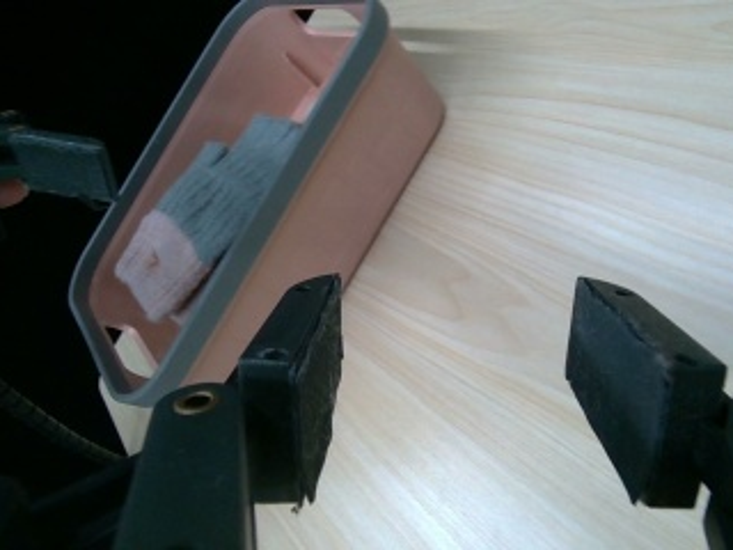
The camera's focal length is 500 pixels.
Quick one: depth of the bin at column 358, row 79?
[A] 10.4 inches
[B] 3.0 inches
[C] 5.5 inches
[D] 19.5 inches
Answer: A
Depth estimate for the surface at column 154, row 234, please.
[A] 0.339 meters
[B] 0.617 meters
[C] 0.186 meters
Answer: A
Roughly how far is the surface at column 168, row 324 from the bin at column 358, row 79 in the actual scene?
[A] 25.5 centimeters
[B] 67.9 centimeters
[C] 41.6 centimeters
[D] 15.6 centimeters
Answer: A
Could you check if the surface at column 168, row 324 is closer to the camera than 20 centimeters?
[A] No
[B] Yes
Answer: A
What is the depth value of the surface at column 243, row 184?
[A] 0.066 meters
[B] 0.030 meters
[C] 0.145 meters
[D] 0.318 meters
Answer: D
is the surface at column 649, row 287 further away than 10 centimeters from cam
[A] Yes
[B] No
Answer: A
